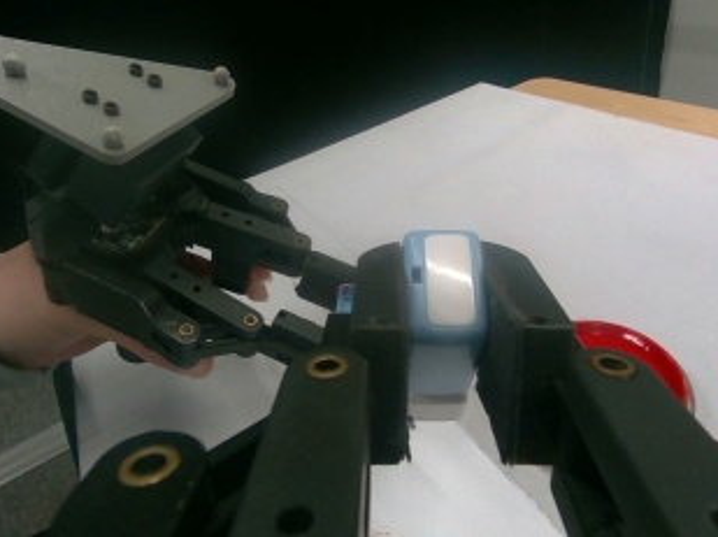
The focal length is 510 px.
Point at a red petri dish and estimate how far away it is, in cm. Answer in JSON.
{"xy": [602, 333], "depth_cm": 24.8}
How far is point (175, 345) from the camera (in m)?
0.174
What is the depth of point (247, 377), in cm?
29.1
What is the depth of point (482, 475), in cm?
21.7
